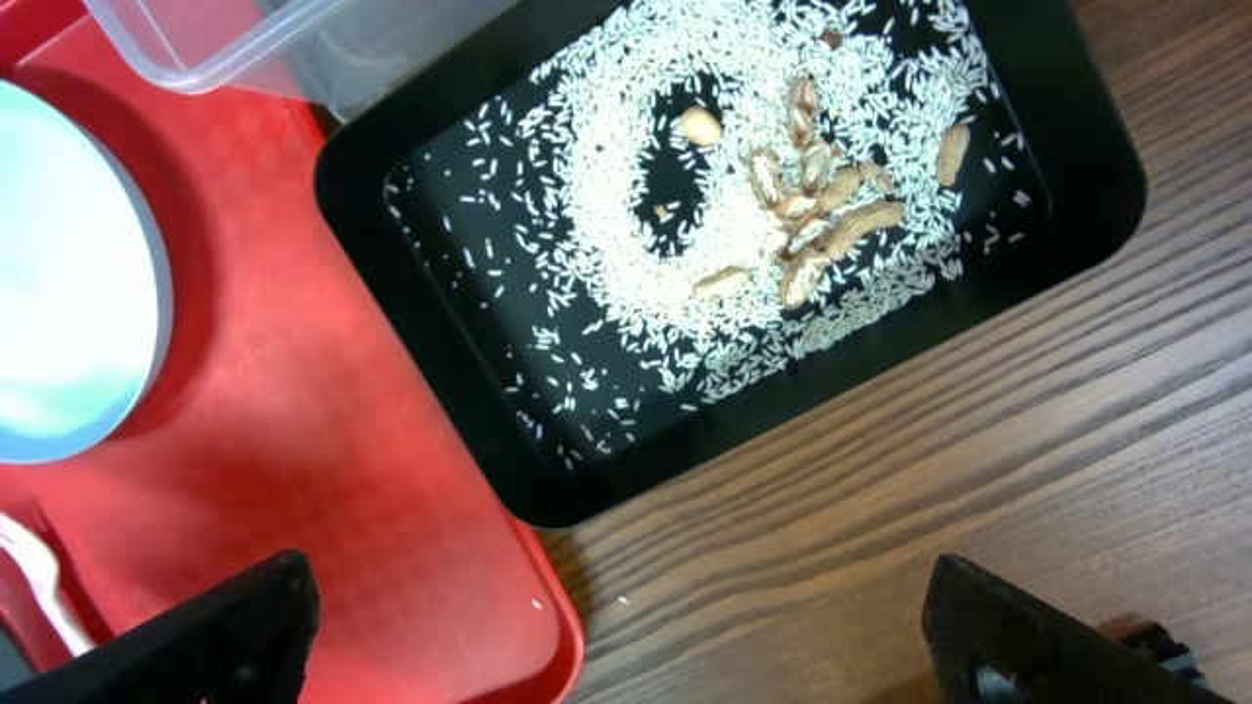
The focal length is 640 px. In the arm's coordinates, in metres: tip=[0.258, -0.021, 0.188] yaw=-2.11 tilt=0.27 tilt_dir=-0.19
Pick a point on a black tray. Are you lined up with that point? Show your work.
Black tray: pixel (1080, 169)
Spot straight below the gripper: (661, 351)
Offset right in the picture ≈ 0.159 m
Offset up in the picture ≈ 0.079 m
Picture right, in the arm's axes = (cos(yaw), sin(yaw)) = (cos(-2.11), sin(-2.11)) = (-0.513, -0.858)
Picture up, in the arm's axes = (-sin(yaw), cos(yaw)) = (0.858, -0.513)
Move = offset right × picture right + offset up × picture up = 0.159 × (-0.513, -0.858) + 0.079 × (0.858, -0.513) = (-0.014, -0.177) m
Goal = tip + move = (0.258, -0.021) + (-0.014, -0.177) = (0.244, -0.198) m
Length of the move = √((-0.014)² + (-0.177)²) = 0.178 m
Lined up (within 0.02 m)? 0.178 ≥ 0.02, so no
